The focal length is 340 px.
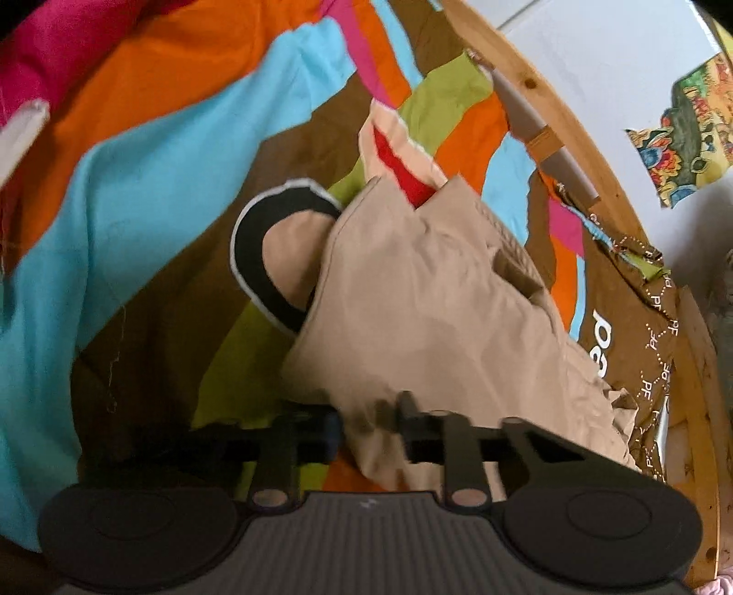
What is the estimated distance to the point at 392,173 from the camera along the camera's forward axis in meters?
0.304

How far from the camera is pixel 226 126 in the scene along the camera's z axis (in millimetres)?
136

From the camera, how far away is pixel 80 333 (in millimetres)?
89

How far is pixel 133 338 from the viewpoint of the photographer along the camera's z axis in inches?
4.35

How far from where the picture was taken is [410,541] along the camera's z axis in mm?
49

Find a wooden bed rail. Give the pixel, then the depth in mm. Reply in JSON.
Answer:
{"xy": [549, 100], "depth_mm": 452}

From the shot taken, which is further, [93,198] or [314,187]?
[314,187]

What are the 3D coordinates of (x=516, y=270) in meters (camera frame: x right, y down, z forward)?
(0.148, -0.048, 0.325)

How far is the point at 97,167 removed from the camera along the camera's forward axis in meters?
0.082

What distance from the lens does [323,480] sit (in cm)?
16.1

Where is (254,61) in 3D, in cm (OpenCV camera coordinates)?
(-6.3, -13.9, 13.8)

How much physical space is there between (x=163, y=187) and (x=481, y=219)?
0.968 ft

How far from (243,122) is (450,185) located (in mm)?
227

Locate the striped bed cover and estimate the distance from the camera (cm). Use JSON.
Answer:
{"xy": [137, 182], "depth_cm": 10.4}

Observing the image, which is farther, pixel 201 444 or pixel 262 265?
pixel 262 265

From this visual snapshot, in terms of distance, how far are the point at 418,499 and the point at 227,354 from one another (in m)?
0.128

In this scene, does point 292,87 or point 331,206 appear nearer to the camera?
point 292,87

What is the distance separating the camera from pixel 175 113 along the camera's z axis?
0.110 metres

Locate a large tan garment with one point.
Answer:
[412, 298]

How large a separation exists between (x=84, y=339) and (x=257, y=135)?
0.128 metres
